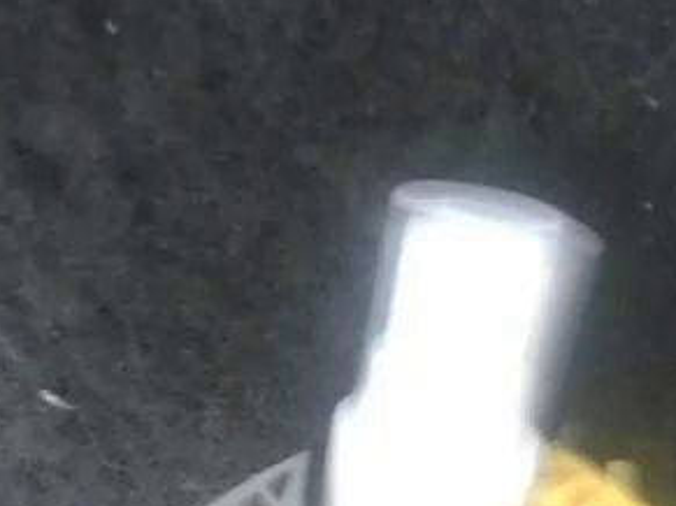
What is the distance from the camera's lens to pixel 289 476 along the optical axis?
126mm

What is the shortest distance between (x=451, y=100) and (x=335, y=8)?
16 mm

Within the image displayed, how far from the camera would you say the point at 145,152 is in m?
0.123

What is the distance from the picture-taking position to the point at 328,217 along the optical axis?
122mm

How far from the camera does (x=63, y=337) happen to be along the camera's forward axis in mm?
129

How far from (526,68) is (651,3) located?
15 millimetres

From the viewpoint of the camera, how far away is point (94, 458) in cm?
13.3

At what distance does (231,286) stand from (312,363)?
0.013 meters

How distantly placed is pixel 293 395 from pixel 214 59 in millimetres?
40

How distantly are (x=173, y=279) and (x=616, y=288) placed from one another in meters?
0.052

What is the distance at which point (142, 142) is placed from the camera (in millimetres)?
122

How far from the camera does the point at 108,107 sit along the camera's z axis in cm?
12.2

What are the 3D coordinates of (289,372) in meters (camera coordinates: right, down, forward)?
(-0.006, 0.014, 0.127)

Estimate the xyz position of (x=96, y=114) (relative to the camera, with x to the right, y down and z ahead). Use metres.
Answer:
(-0.027, -0.015, 0.122)

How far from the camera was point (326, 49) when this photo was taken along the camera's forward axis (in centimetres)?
11.8

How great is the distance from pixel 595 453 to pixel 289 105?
0.181ft

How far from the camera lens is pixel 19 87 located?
12.3 cm

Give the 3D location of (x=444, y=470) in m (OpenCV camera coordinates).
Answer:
(0.011, 0.022, 0.105)
